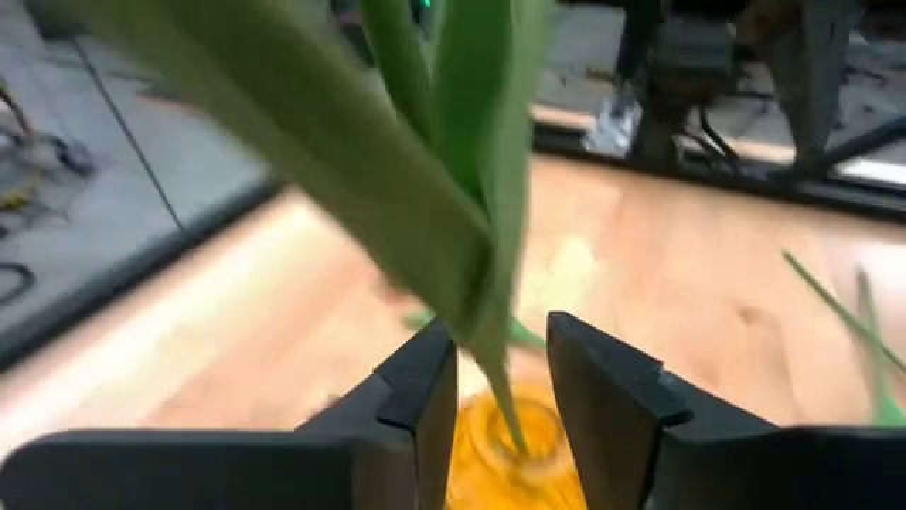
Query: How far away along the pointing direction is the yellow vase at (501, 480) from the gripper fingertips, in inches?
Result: 1.3 in along the approach axis.
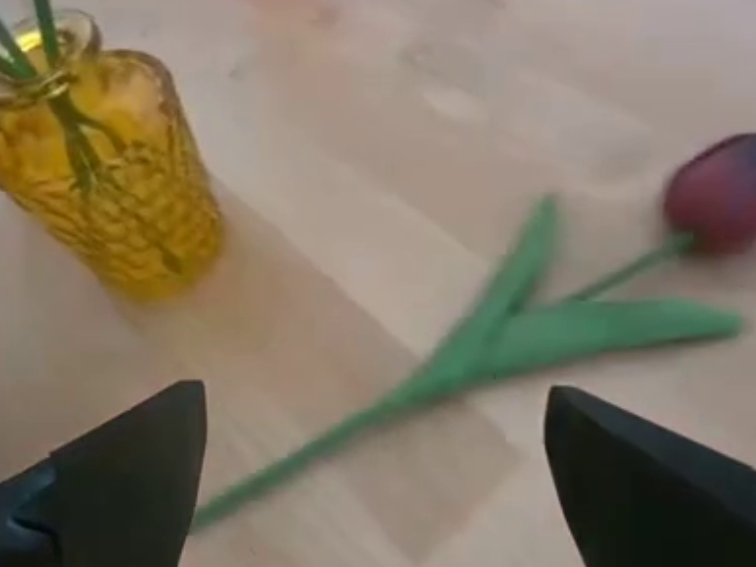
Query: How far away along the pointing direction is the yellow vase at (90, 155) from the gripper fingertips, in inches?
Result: 4.5 in along the approach axis.
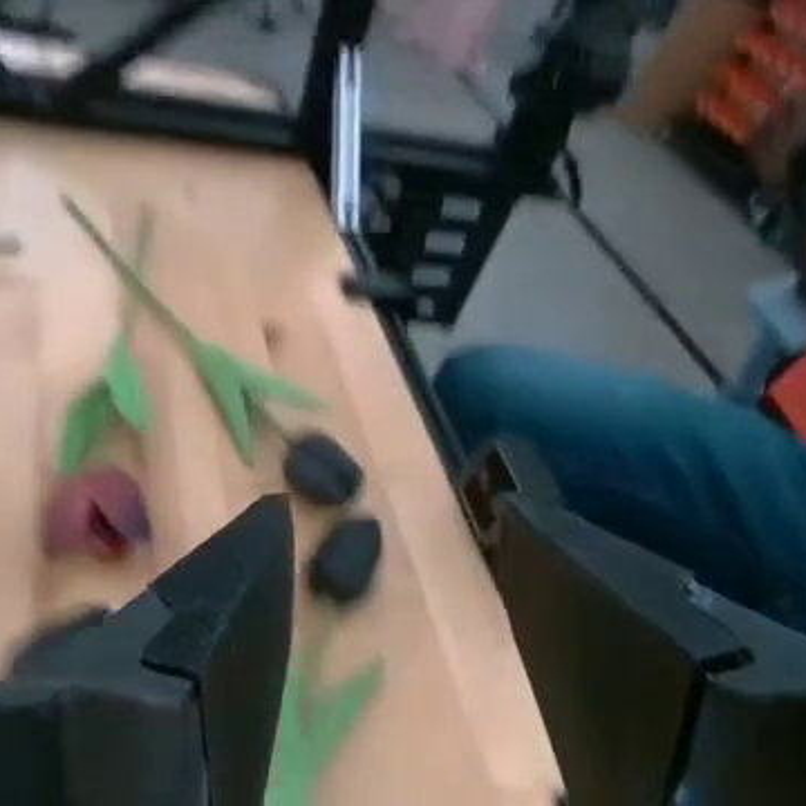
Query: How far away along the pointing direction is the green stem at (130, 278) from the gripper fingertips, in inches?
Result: 15.7 in along the approach axis.
